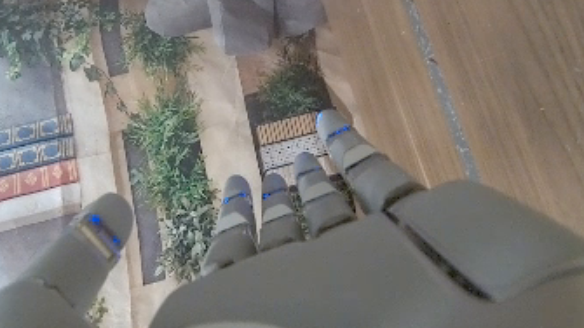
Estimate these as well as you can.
Of the point at (372, 70) and the point at (210, 205), the one sitting further away is the point at (210, 205).
Of the point at (509, 135) and the point at (13, 121), the one sitting further away is the point at (13, 121).
The range from the camera to the point at (72, 133) is 54.3 cm.
The estimated depth of the point at (178, 135) from the camera is 54.3 cm.
As the crow flies, the point at (509, 135) to the point at (72, 133) is 54.1 cm.
Along the camera's viewing axis, the point at (279, 41) is 56.4 cm out.
